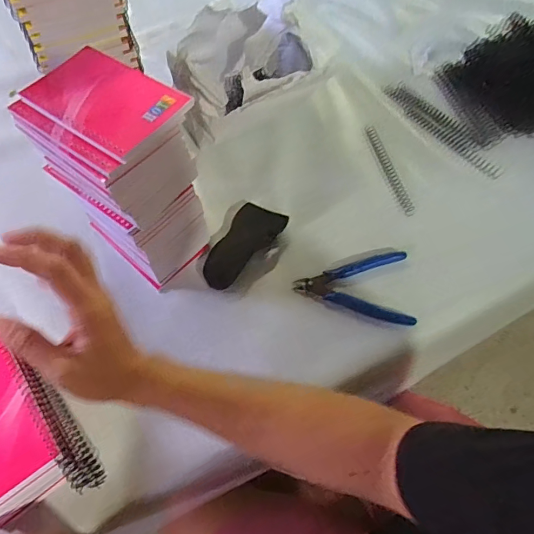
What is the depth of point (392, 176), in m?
0.535
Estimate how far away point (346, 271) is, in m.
0.463
